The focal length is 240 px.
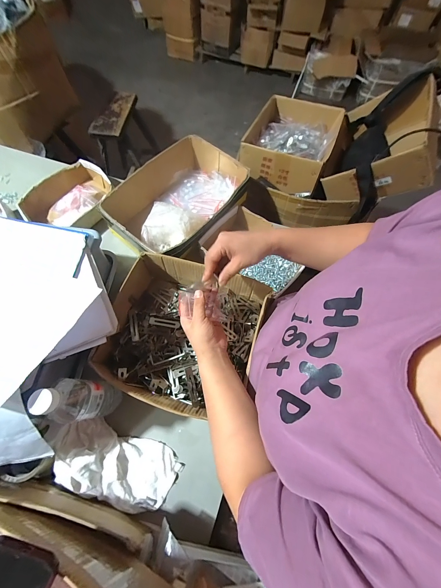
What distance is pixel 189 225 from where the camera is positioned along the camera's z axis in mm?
619

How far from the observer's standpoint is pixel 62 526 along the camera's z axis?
34.7 cm

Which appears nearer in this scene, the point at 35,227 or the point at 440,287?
the point at 440,287

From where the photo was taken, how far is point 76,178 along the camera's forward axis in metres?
0.706

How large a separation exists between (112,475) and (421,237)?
60.1 cm

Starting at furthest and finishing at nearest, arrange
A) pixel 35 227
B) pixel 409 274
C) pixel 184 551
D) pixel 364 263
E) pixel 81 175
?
pixel 81 175 > pixel 35 227 > pixel 184 551 > pixel 364 263 > pixel 409 274

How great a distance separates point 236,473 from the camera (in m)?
0.316

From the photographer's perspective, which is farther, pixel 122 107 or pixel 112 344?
pixel 122 107

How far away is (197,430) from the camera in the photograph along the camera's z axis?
516mm

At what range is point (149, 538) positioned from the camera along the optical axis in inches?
14.60

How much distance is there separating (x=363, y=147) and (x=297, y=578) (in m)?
0.964

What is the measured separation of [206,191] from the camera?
717 millimetres

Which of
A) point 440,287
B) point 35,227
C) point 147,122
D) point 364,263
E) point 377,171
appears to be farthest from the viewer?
point 147,122

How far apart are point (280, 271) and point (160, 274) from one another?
1.016 ft

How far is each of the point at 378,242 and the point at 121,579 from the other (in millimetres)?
498

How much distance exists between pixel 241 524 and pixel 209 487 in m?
0.215

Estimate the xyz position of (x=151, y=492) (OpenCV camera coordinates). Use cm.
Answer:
(-13.2, 38.0, 46.0)

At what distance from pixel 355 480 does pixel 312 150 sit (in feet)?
2.738

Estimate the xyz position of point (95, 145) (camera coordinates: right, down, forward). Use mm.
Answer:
(-781, -924, 1500)

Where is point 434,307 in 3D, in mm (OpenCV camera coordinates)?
(165, 11, 186)

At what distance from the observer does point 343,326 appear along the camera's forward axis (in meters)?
0.253

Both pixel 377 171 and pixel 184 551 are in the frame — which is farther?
pixel 377 171

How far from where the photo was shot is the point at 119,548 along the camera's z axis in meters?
0.345
